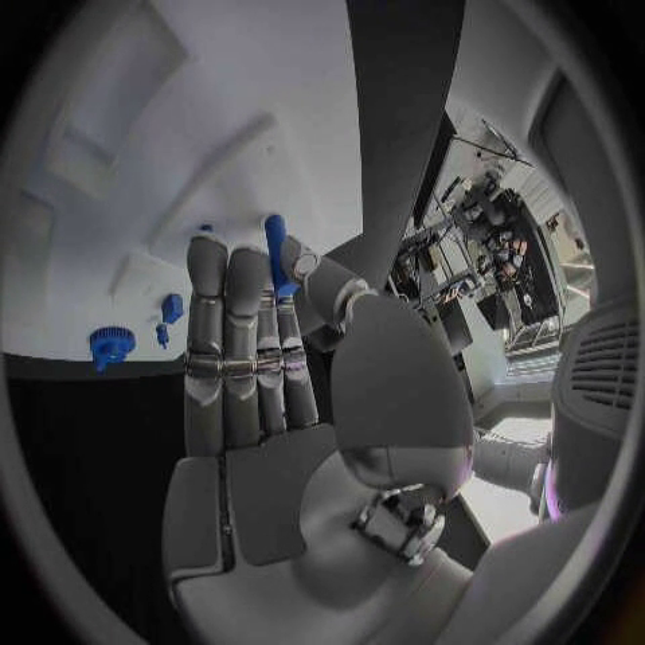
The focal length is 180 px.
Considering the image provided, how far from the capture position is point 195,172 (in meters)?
0.076

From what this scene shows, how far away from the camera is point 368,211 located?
0.189 metres

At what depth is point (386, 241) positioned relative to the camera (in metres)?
0.274

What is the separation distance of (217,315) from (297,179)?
9.3 cm

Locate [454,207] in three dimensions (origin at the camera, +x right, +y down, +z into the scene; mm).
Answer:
(1811, -1202, 1780)

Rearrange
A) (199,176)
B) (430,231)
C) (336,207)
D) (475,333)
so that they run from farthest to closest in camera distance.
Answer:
(475,333)
(430,231)
(336,207)
(199,176)

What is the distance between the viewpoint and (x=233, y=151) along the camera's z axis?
0.252 ft

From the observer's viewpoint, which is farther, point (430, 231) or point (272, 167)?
point (430, 231)

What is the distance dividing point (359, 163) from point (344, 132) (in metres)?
0.031

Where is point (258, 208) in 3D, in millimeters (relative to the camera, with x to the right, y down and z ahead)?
(-43, -67, 119)

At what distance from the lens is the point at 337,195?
146 mm

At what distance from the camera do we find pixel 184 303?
165 millimetres

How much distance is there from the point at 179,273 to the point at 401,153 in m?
0.216

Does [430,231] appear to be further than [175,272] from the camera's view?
Yes

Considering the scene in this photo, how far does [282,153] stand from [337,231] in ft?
0.375

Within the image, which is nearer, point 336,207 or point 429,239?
point 336,207

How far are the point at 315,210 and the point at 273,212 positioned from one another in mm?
40

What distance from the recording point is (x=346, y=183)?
13.6cm

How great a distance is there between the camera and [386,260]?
352 millimetres

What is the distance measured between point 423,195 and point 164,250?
1044 mm

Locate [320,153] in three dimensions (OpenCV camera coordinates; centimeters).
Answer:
(0.3, -9.2, 10.3)

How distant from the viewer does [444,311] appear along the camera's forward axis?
1147 mm

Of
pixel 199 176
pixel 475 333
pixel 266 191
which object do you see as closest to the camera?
pixel 199 176
